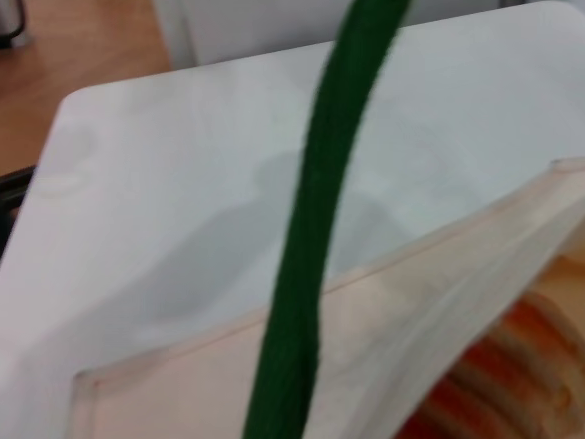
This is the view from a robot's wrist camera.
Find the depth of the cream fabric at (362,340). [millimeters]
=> 374 mm
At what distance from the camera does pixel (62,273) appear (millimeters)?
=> 463 mm
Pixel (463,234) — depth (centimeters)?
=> 42.7 cm
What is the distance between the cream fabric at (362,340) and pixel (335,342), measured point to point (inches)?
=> 0.7 in
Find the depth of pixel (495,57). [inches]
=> 24.0 in
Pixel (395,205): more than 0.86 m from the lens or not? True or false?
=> False
